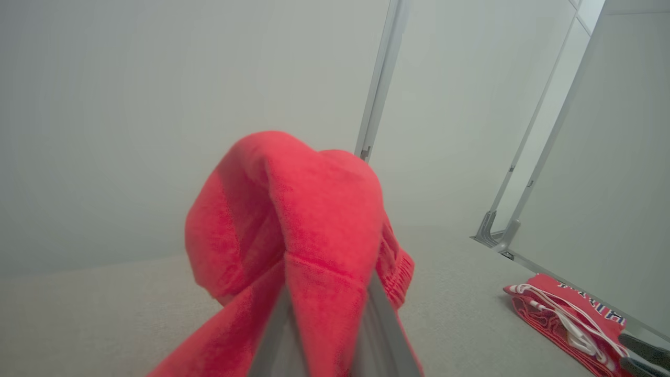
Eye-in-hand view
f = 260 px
Q: Which is nearer in depth, the spot at pixel (132, 16) or the spot at pixel (602, 193)?
A: The spot at pixel (132, 16)
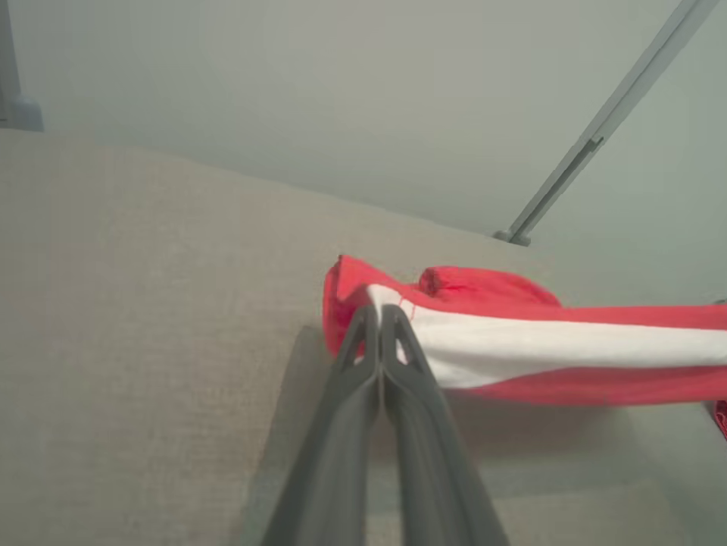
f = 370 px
Q: Which is nearer in depth, the spot at pixel (320, 225) or the spot at pixel (137, 286)?
A: The spot at pixel (137, 286)
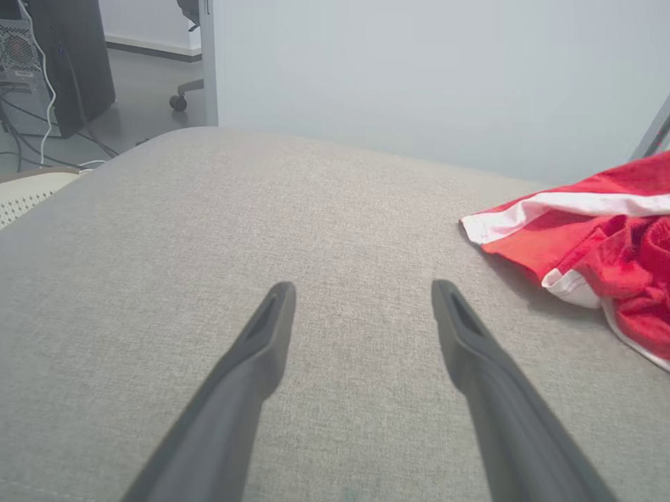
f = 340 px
Q: Which is nearer in depth, the spot at pixel (36, 89) or the spot at pixel (107, 131)?
A: The spot at pixel (36, 89)
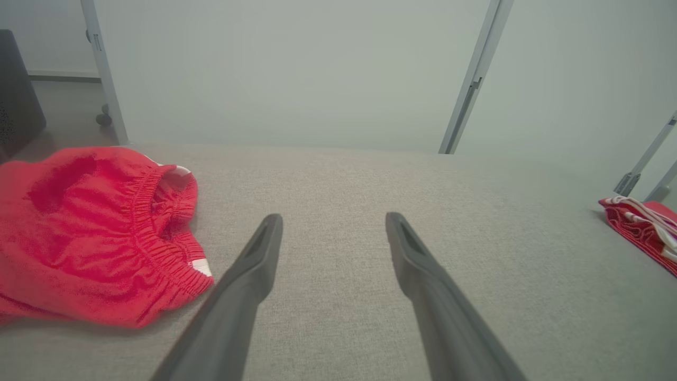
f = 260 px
Q: Which is nearer in depth, the spot at pixel (574, 50) or the spot at pixel (53, 43)?
A: The spot at pixel (574, 50)
